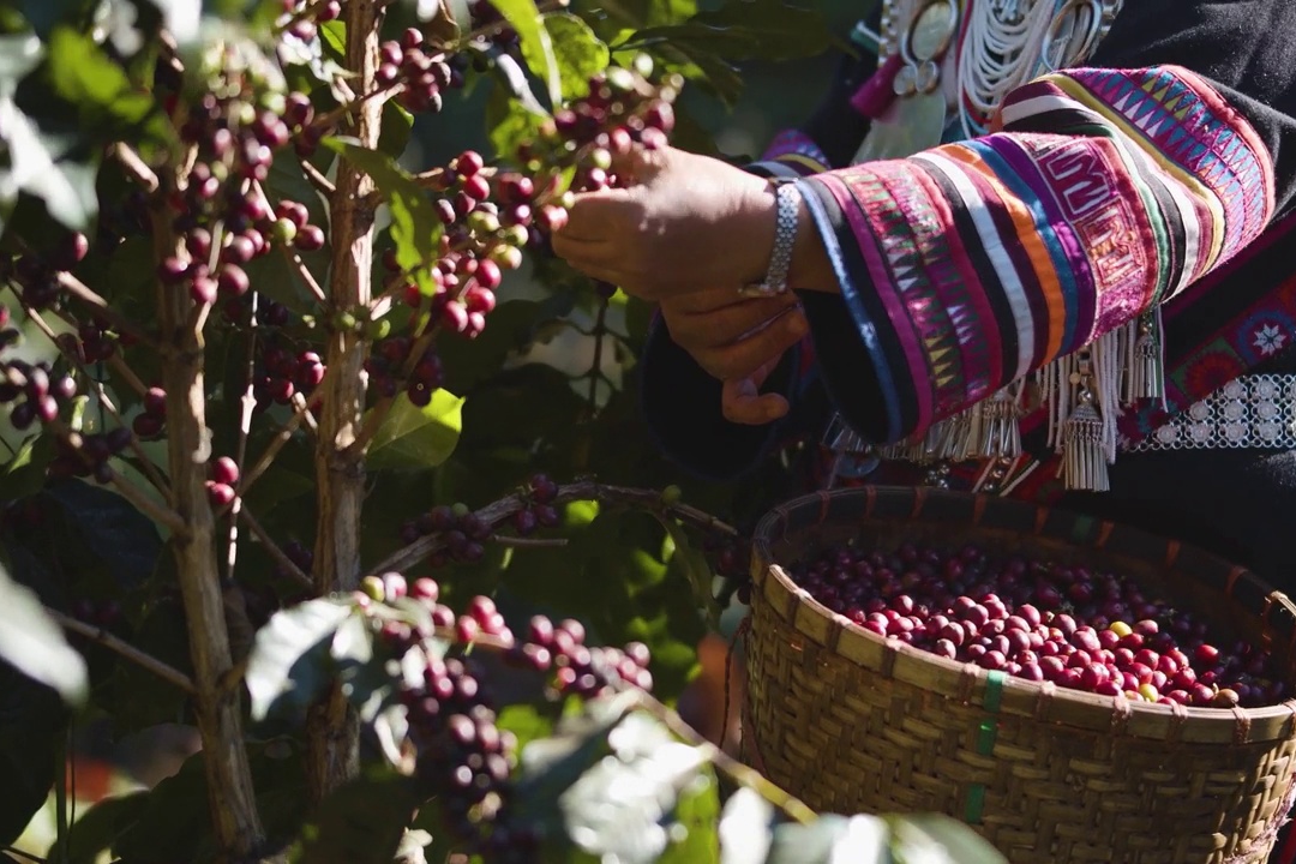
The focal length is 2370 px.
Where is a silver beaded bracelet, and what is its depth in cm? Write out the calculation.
Position in the image: (780, 244)
Edges: (768, 295), (792, 184)
Span in pixels = sqrt((792 - 768)^2 + (295 - 184)^2) = 114 px
True span ≈ 5.9 cm
Depth = focal length * true span / span in pixels = 2370 * 5.9 / 114 = 122.7 cm
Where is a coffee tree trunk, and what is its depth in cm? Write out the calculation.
Position in the image: (203, 559)
Edges: (166, 181), (235, 859)
Span in pixels = sqrt((235 - 166)^2 + (859 - 181)^2) = 682 px
True span ≈ 33.7 cm
Depth = focal length * true span / span in pixels = 2370 * 33.7 / 682 = 117.1 cm
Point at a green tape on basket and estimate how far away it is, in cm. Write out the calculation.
Position in the image: (984, 742)
Edges: (971, 823), (997, 671)
Span in pixels = sqrt((997 - 971)^2 + (823 - 671)^2) = 154 px
True span ≈ 7.7 cm
Depth = focal length * true span / span in pixels = 2370 * 7.7 / 154 = 118.5 cm
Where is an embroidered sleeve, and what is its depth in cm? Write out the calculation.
Position in the image: (1027, 237)
Edges: (821, 353), (1245, 121)
Span in pixels = sqrt((1245 - 821)^2 + (353 - 121)^2) = 483 px
True span ≈ 25.5 cm
Depth = focal length * true span / span in pixels = 2370 * 25.5 / 483 = 125.1 cm
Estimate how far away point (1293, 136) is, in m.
1.312
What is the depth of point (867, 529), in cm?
143.1
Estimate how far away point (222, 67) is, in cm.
106.6
